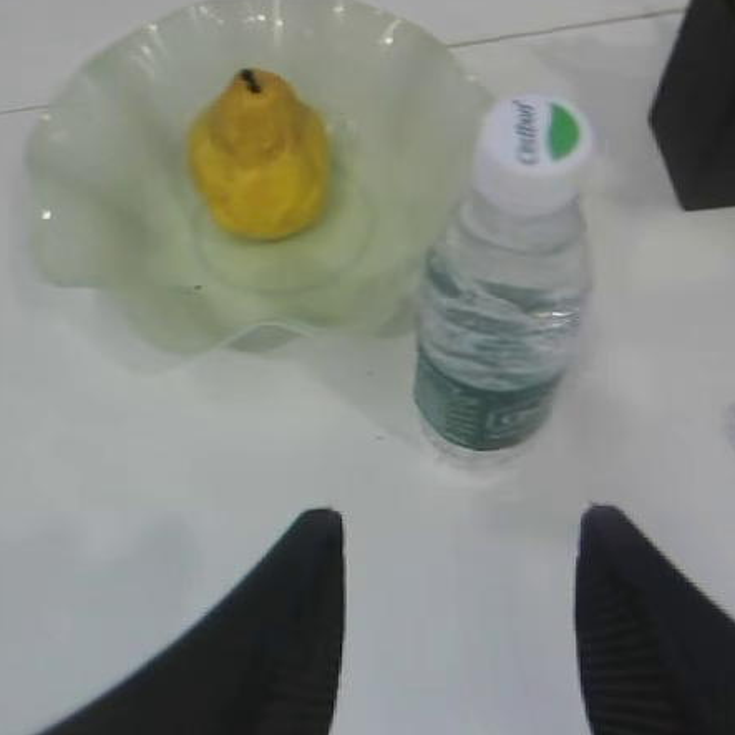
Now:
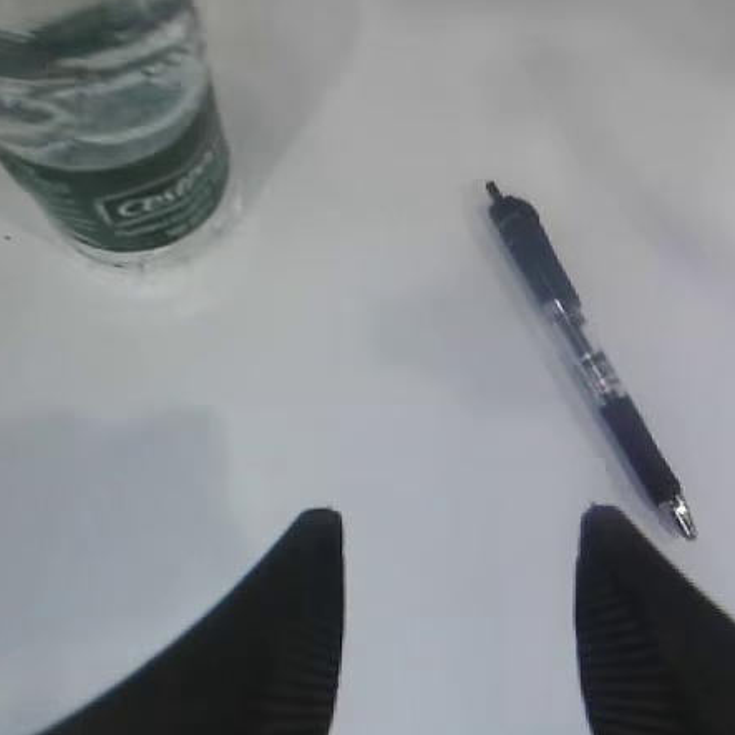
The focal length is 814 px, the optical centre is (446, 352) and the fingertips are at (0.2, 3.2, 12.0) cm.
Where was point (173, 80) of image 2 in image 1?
[549, 348]
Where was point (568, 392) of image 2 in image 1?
out of view
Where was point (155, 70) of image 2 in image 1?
[542, 340]
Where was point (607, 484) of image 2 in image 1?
out of view
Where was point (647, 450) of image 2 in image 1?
out of view
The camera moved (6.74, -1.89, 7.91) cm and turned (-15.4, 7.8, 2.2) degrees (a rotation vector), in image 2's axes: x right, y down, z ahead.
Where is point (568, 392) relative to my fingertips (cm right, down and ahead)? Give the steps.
Same point in image 1: out of view, so can't triangulate
Depth by eye ≈ 28.9 cm
Right of the camera = (x - centre x) * depth / focal length = (568 - 446) * 28.9 / 814 = 4.3 cm
Down from the camera = (y - centre y) * depth / focal length = (392 - 352) * 28.9 / 814 = 1.4 cm
From the fingertips = (right, down, depth) - fingertips = (4.3, 1.4, 28.9) - (0.2, 3.2, 12.0) = (4.1, -1.8, 16.9) cm
Would closing now pinch that exact spot? no
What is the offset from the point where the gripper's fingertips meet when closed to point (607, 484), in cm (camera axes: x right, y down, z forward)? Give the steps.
Same point in image 1: out of view, so can't triangulate
Depth by eye ≈ 28.1 cm
Right of the camera = (x - centre x) * depth / focal length = (607 - 446) * 28.1 / 814 = 5.6 cm
Down from the camera = (y - centre y) * depth / focal length = (484 - 352) * 28.1 / 814 = 4.6 cm
From the fingertips = (right, down, depth) - fingertips = (5.6, 4.6, 28.1) - (0.2, 3.2, 12.0) = (5.4, 1.4, 16.1) cm
Would closing now pinch that exact spot? no
